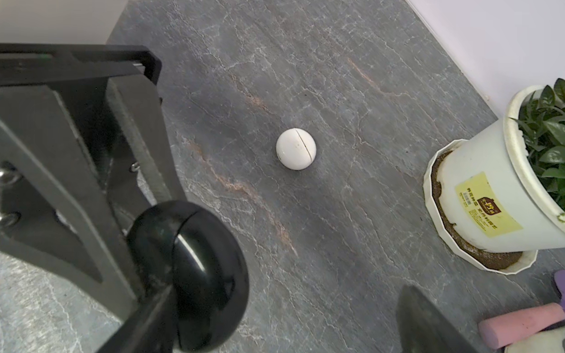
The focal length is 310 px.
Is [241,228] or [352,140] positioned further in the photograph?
[352,140]

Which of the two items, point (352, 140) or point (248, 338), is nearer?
point (248, 338)

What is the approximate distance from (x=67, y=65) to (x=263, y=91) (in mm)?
313

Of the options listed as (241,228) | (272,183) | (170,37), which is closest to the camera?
(241,228)

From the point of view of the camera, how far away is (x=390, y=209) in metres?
0.398

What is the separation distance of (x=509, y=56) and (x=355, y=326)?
1.492ft

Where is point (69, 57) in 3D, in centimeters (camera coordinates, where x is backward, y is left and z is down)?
(-11.5, 8.3, -4.4)

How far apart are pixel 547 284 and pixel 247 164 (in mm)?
415

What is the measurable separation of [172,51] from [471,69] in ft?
1.638

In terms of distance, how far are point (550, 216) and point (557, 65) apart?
0.295 metres

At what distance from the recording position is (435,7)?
1.751 ft

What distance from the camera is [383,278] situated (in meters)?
0.369

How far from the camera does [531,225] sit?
30.9 cm

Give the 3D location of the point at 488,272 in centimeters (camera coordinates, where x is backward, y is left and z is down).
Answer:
(-40.3, -26.0, 11.0)

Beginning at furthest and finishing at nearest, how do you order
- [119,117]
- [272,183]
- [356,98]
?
[356,98] > [272,183] > [119,117]

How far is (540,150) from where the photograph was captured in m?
0.292

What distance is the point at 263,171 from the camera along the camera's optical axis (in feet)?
1.235

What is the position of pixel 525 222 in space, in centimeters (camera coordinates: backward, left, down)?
(-31.1, -24.1, 4.1)

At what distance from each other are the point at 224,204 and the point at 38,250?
239 millimetres

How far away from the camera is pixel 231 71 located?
1.342 ft

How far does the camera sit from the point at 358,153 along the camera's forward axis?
1.362ft

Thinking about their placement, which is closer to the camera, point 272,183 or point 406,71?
point 272,183

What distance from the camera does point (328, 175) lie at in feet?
1.291
